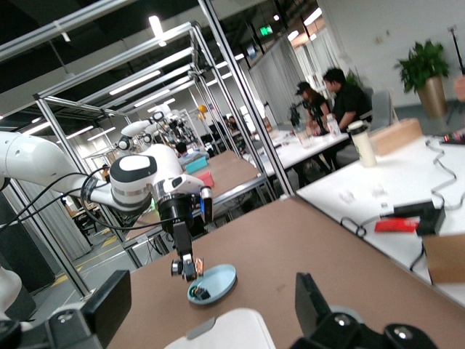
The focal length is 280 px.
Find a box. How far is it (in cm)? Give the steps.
Location: (445, 250)
Endpoints: (443, 236), (445, 282)
Span in pixels = sqrt((445 - 443)^2 + (282 - 236)^2) = 46 px
Physical span ≈ 9.5 cm
Depth = focal length * physical span / span in pixels = 280 * 9.5 / 46 = 57.8 cm
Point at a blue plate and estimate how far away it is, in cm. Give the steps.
Location: (219, 279)
Endpoints: (192, 302), (234, 267)
Span in pixels = sqrt((234 - 192)^2 + (302 - 267)^2) = 55 px
Physical span ≈ 17.8 cm
Depth = focal length * physical span / span in pixels = 280 * 17.8 / 55 = 90.6 cm
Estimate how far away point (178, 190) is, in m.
0.659
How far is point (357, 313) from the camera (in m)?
0.612
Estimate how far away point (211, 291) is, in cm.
92.9
